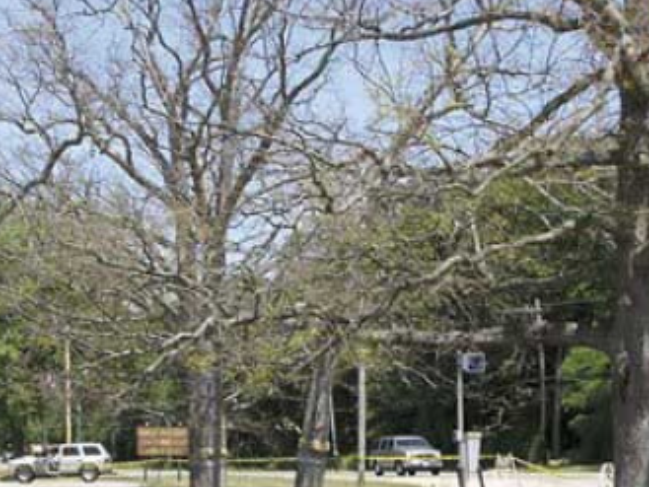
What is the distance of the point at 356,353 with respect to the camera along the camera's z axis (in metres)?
18.3

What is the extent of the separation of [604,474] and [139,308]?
23137 millimetres

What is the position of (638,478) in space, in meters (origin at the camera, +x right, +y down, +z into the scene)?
(3.09, 2.31, 16.17)

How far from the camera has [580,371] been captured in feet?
252

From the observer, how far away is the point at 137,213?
3221cm

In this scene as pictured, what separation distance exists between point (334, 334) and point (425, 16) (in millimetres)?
3200

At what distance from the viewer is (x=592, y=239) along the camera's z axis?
737 inches

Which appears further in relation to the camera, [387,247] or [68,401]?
[68,401]

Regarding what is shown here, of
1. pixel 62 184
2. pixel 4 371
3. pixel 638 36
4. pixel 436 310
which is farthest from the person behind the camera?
pixel 4 371

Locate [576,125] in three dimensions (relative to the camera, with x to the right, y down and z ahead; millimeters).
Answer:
(2434, -1145, 15714)

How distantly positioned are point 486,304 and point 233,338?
2.99 m

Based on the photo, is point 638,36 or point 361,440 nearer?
point 638,36

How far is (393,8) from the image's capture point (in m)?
15.3

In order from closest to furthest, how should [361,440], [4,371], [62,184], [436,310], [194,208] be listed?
[436,310] → [194,208] → [62,184] → [361,440] → [4,371]

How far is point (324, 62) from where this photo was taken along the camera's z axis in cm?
3301

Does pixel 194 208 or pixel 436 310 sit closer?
pixel 436 310

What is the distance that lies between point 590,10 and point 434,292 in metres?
3.19

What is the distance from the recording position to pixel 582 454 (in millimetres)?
79115

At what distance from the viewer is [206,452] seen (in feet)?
126

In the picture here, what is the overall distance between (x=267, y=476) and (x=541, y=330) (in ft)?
167

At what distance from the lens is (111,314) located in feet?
82.6

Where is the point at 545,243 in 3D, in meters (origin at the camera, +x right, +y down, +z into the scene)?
(2.29, 0.00, 16.88)

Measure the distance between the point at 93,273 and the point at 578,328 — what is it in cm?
1106
